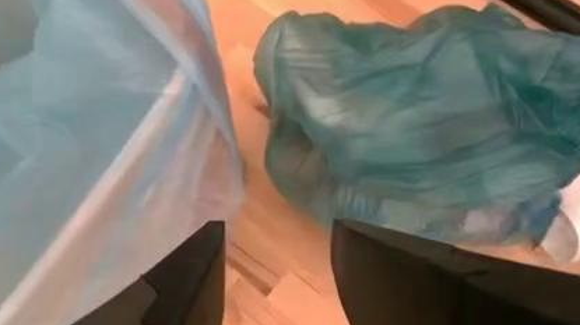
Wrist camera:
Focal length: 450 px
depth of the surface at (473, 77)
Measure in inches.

10.2 inches.

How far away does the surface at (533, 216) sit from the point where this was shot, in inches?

15.2 inches.

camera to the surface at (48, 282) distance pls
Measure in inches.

5.7 inches.

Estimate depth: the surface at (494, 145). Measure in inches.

10.2 inches.

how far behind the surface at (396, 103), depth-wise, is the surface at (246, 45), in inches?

7.5 inches.

